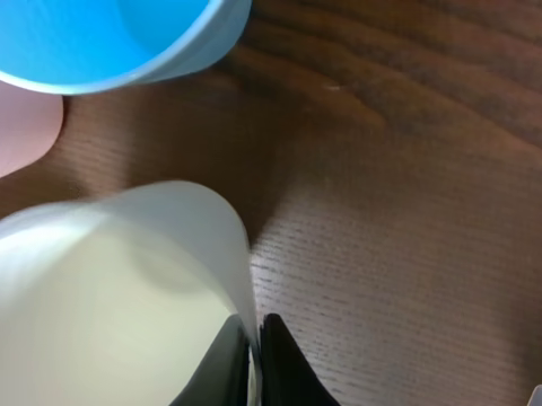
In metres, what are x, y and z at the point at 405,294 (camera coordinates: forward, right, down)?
(0.168, 0.060, 0.041)

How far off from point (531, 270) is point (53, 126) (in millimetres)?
210

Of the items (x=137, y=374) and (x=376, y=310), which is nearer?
(x=137, y=374)

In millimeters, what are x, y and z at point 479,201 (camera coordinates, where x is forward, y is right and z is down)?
(156, 86, -1)

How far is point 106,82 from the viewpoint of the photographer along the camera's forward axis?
6.8cm

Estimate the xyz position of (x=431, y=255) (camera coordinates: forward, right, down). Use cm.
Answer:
(16.3, 6.9, 2.3)

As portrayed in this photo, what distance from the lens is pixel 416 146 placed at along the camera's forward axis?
5.97 inches

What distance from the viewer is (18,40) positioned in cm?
7.8

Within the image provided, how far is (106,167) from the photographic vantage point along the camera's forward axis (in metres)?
0.16

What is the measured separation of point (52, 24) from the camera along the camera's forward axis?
0.10m

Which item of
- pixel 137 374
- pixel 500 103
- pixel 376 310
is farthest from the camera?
pixel 376 310

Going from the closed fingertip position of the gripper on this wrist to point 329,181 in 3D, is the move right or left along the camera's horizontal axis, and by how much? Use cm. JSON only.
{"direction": "right", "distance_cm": 3.2}

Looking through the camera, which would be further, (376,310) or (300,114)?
(376,310)

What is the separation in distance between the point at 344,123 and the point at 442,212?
5.6cm

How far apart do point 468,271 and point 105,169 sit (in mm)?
165

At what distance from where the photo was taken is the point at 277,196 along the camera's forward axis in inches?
6.25

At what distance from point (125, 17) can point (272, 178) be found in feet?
0.28

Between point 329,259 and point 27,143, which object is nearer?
point 27,143

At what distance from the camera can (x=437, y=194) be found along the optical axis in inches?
6.16

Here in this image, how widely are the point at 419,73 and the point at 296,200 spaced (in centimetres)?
6.9

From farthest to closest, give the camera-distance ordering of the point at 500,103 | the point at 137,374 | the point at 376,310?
the point at 376,310 > the point at 500,103 > the point at 137,374

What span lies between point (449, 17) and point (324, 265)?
0.11 metres

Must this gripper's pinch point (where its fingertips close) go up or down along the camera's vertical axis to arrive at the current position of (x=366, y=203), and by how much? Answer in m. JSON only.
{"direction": "up", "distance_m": 0.034}

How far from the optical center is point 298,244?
0.16 m

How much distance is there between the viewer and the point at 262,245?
0.16m

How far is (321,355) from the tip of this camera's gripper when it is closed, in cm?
9.7

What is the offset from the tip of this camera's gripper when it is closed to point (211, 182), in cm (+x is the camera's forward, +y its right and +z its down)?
(6.3, -1.8, -4.3)
